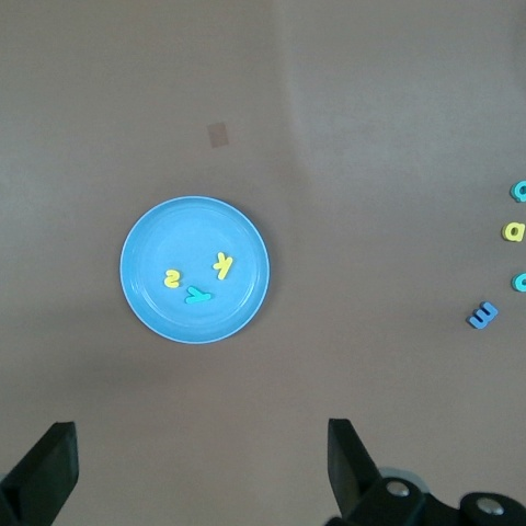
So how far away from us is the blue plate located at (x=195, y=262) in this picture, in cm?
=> 57.8
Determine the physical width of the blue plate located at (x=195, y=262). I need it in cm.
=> 19.6
